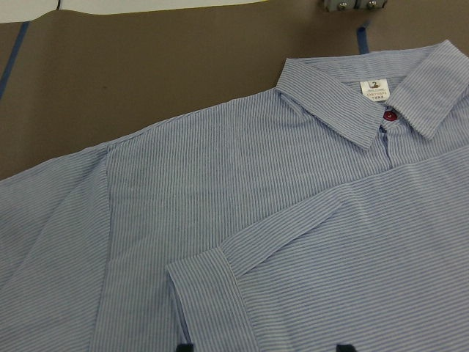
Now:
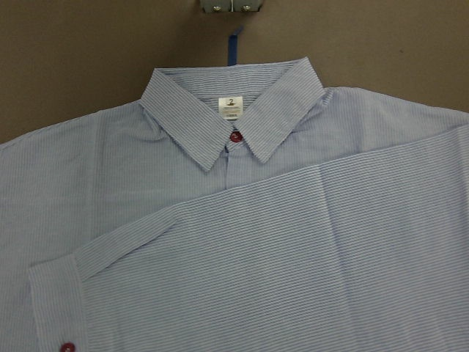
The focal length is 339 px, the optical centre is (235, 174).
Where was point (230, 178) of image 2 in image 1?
[394, 157]
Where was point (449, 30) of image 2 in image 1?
out of view
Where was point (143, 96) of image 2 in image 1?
[281, 82]
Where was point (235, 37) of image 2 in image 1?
[363, 29]
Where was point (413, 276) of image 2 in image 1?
out of view
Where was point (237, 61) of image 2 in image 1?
[370, 50]
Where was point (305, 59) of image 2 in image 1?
[447, 41]
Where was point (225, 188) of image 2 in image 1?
[391, 166]
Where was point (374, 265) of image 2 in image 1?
out of view
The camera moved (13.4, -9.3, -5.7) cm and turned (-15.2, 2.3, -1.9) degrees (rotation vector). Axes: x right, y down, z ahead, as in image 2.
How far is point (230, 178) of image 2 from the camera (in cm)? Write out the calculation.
In image 1: (394, 157)
Lens distortion: small
Corrected for the turn = (394, 157) rotated by (15.2, -2.3, 1.9) degrees = (387, 70)
Shift in x = 387 − 230 = 157 px
Pixels from centre = 387 − 235 = 152 px
Depth = (focal length × move right − pixels from centre × move ahead) / shift = (339 × 13.4 − 152 × (-5.7)) / 157 = (4542.6 − (-866.4)) / 157 = 5409 / 157 = 34.5 cm
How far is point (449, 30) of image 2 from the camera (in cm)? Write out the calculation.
In image 1: out of view, so can't triangulate
Depth ≈ 37.3 cm
